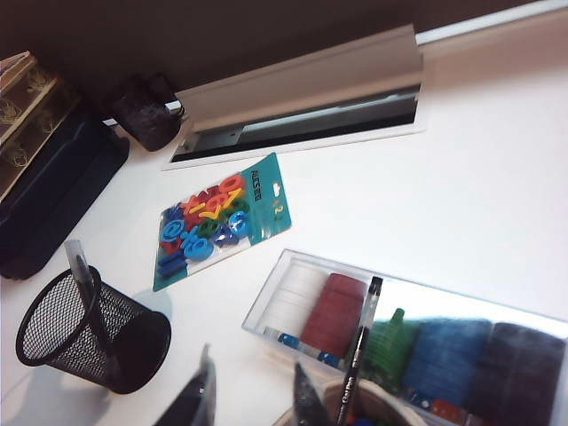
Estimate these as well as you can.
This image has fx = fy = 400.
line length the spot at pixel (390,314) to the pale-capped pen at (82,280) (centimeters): 25.9
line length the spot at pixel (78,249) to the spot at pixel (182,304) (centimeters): 12.0
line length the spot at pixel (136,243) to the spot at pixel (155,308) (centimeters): 12.5
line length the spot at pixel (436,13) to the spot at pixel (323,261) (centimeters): 32.2
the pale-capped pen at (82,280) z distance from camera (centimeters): 35.0
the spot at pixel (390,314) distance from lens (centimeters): 26.9
